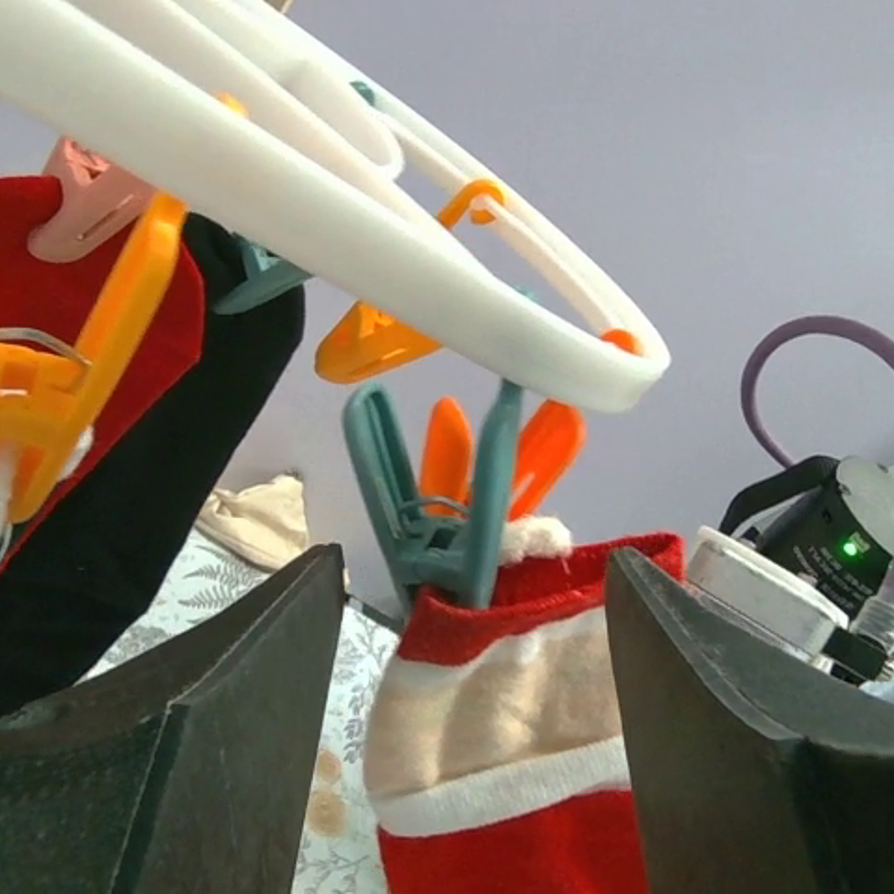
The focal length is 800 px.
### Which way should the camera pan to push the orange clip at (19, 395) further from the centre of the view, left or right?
right

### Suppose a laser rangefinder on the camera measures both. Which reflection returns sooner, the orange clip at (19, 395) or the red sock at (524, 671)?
the orange clip

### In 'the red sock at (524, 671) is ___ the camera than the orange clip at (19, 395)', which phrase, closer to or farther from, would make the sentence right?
farther from

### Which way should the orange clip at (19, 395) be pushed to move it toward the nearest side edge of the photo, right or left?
left

